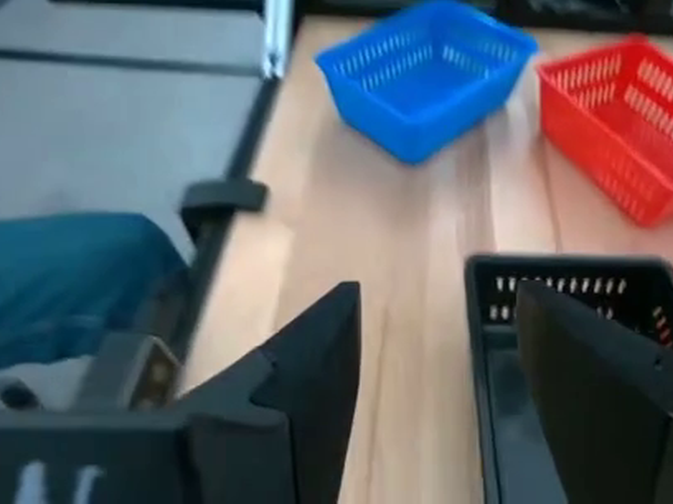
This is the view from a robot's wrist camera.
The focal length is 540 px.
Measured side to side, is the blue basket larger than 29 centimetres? No
